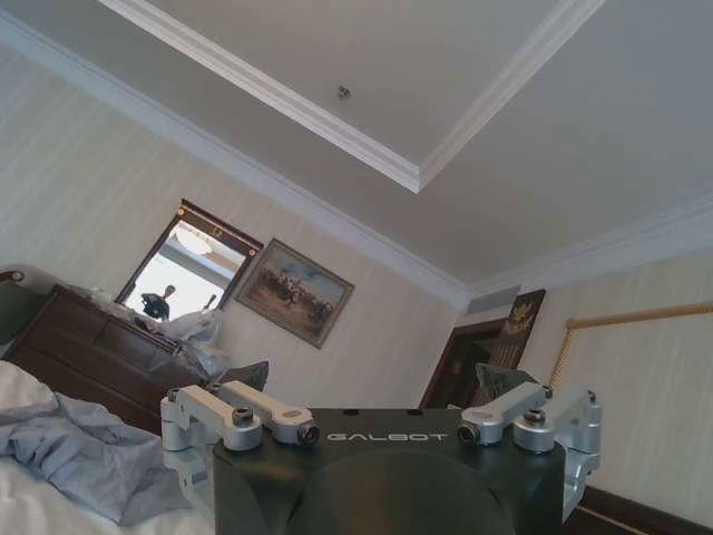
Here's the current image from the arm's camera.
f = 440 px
1. I want the one farther from the camera, point (106, 202) or point (689, 503).
Point (106, 202)
2. From where this photo was taken, how far away is point (487, 135)? Round it. Say it as you would aloud.
Two hundred seventeen centimetres
3. Estimate, in the real 3D scene, the distance from point (487, 135) to point (106, 202). Round it. Say it as you would aloud.
Two hundred eighty-six centimetres
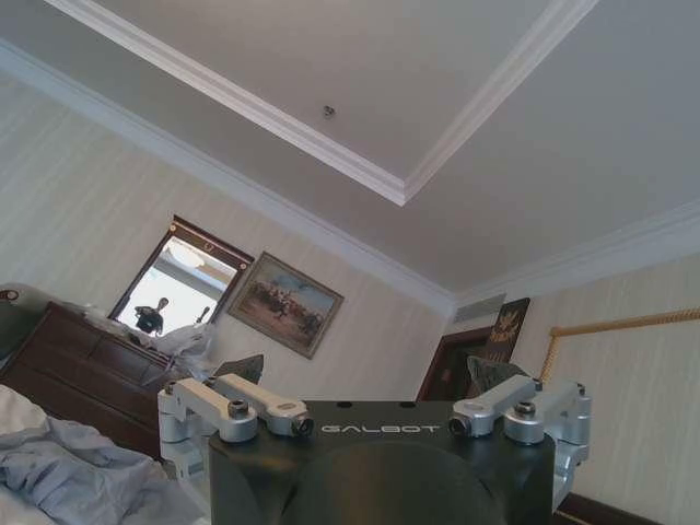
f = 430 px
4. I want the one farther from the camera, point (649, 401) or point (185, 259).
Point (185, 259)
5. From where this photo was taken, how far away is point (218, 216)? Round it. Say it as you would aloud.
Three hundred sixty-two centimetres
6. Estimate, in the real 3D scene, the distance from point (453, 322) to point (356, 277). Round it. Say it as you would aloud.
Ninety-three centimetres
